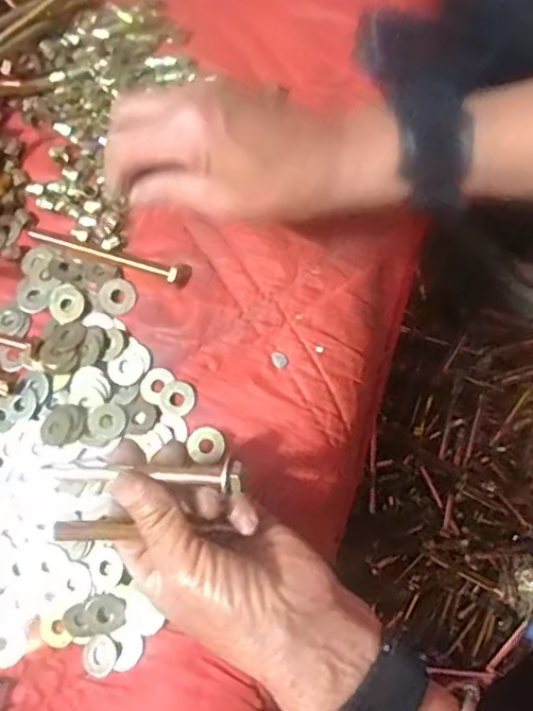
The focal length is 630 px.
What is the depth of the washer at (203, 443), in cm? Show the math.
Endpoints: (186, 445), (226, 445)
True span ≈ 2.3 cm
Apparent span = 226 - 186 = 40 px
Depth = focal length × true span / apparent span = 630 × 2.3 / 40 = 36.2 cm
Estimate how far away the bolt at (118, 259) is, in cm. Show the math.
Endpoints: (29, 237), (191, 276)
True span ≈ 10.3 cm
Apparent span = √((191 - 29)² + (276 - 237)²) = 167 px
Depth = focal length × true span / apparent span = 630 × 10.3 / 167 = 38.9 cm
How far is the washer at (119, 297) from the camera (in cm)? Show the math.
Endpoints: (97, 296), (137, 296)
True span ≈ 2.5 cm
Apparent span = 137 - 97 = 40 px
Depth = focal length × true span / apparent span = 630 × 2.5 / 40 = 39.4 cm
